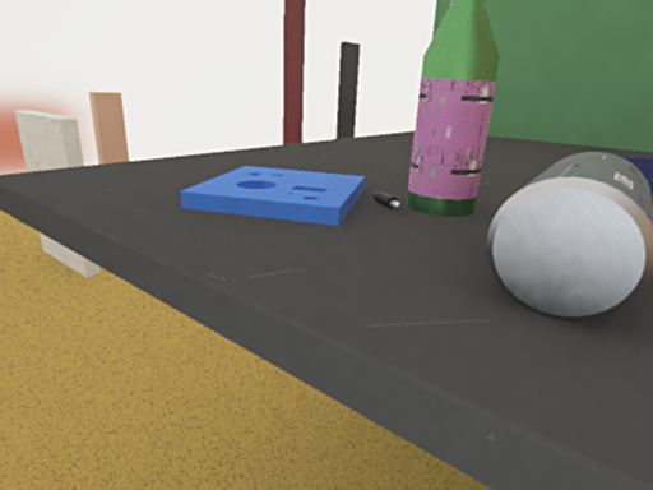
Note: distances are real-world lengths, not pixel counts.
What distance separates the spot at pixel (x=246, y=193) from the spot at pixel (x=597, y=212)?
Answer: About 24.5 centimeters.
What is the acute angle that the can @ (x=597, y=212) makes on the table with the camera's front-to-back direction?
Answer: About 34 deg.
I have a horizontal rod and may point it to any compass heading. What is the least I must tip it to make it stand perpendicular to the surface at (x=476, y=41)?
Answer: About 25 deg.
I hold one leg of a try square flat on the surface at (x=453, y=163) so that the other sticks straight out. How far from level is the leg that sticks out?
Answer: About 0 deg.
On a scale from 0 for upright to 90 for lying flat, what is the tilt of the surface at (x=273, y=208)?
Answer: About 1 deg.
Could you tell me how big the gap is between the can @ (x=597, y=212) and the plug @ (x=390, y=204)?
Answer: About 10.1 centimeters.
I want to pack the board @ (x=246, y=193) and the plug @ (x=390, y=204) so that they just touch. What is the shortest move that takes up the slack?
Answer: About 1.5 centimeters.
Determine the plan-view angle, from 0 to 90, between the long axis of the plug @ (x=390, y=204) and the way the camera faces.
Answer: About 25 deg.
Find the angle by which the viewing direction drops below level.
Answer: About 20 deg.
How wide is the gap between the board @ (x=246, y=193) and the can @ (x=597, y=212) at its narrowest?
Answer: About 11.9 centimeters.
